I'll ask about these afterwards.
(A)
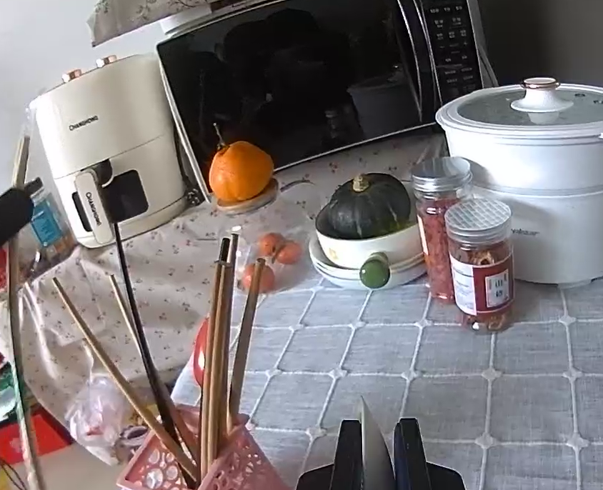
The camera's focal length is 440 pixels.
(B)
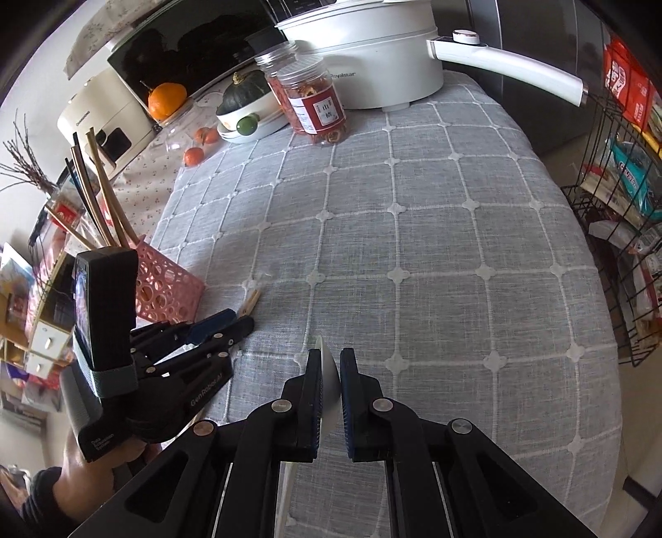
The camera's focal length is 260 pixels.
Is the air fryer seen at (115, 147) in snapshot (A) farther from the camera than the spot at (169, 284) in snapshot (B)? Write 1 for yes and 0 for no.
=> 1
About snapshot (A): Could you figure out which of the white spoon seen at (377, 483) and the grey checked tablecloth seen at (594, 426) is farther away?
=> grey checked tablecloth
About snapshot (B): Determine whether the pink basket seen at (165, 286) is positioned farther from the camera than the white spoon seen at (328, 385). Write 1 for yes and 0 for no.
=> 1
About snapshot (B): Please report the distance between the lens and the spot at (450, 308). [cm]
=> 17.4
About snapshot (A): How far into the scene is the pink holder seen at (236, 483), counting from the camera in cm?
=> 24.8
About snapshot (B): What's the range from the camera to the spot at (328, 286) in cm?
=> 21.5
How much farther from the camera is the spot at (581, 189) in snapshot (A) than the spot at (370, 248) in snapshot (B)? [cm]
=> 11.9
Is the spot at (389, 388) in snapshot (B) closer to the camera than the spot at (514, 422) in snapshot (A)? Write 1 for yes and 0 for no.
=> 1
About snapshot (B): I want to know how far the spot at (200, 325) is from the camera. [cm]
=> 19.7
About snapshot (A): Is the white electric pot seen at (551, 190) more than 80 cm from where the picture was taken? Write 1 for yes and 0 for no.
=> 0
